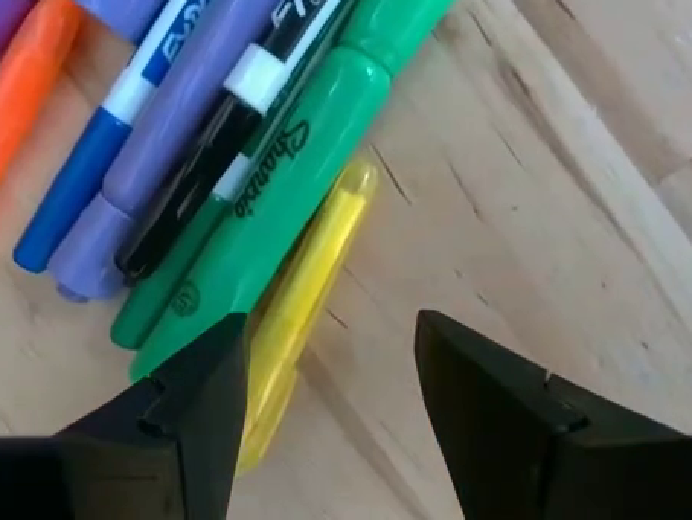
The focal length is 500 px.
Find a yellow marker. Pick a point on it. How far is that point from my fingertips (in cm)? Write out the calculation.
Where the fingertips would meet: pixel (337, 331), depth ≈ 10.9 cm
Yellow marker: pixel (305, 298), depth ≈ 12.1 cm
Forward = object depth - fingertip depth = 12.1 - 10.9 = 1.2 cm
Right of the fingertips ≈ -0.7 cm
Down from the fingertips ≈ -0.6 cm
Straight-line distance = sqrt(forward^2 + right^2 + down^2) = sqrt(1.2^2 + (-0.7)^2 + (-0.6)^2) = 1.5 cm
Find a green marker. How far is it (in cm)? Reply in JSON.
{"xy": [282, 200], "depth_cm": 11.1}
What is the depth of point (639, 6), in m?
0.111
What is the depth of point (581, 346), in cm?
11.9
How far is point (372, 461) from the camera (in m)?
0.129
